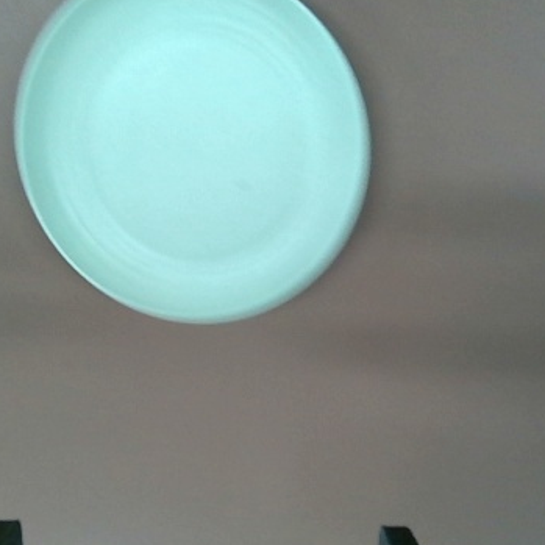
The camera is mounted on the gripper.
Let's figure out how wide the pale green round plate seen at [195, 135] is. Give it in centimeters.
23.0 centimeters.
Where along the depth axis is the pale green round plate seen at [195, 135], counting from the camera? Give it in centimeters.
40.3 centimeters.
